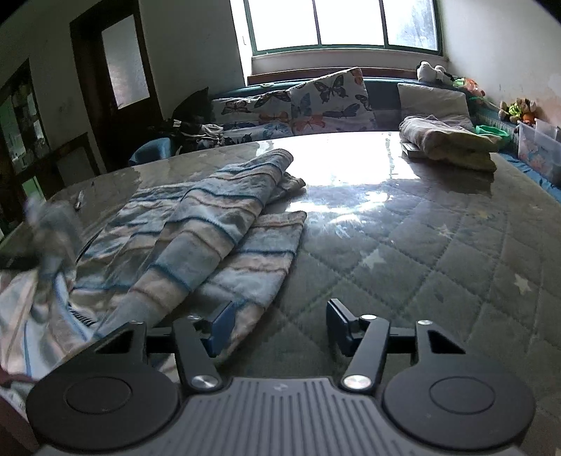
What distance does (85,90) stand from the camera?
1.719m

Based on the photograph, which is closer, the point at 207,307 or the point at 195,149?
the point at 207,307

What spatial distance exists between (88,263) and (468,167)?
54.7 centimetres

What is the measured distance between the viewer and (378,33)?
188.2cm

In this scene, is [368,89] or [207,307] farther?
[368,89]

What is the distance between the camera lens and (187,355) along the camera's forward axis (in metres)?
0.068

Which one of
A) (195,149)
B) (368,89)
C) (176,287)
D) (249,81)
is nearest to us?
(176,287)

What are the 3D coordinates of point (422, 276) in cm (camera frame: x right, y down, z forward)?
(11.2, 2.6, 18.2)

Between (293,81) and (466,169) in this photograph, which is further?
(293,81)

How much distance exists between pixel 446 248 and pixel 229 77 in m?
2.096

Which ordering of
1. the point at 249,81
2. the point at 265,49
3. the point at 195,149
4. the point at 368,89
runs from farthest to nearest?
the point at 265,49
the point at 249,81
the point at 368,89
the point at 195,149

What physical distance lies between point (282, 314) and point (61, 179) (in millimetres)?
3478

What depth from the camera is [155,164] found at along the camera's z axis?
1.768ft

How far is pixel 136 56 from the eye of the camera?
1829 mm

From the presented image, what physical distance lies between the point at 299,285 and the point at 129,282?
0.527 feet

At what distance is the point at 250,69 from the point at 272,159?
2.287 meters

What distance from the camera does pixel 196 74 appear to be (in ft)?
5.585

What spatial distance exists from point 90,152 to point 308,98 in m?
2.239

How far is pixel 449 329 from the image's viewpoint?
0.141 metres

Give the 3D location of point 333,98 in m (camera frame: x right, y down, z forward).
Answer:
(0.368, -1.000, 1.578)

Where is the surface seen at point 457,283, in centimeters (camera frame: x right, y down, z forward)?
(13.9, 3.1, 16.9)

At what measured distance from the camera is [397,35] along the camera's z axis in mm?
1852

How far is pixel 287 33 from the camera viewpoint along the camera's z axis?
2.011 m
